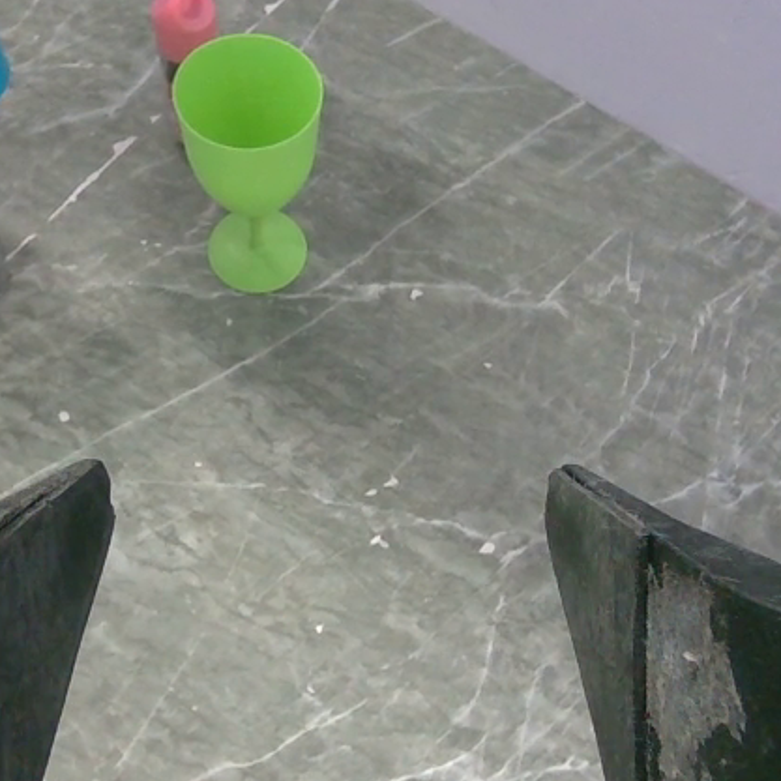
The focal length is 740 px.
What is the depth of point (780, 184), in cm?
59.6
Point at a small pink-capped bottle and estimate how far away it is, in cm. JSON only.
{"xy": [182, 8], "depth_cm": 47.1}
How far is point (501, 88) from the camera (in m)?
0.639
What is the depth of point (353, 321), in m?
0.545
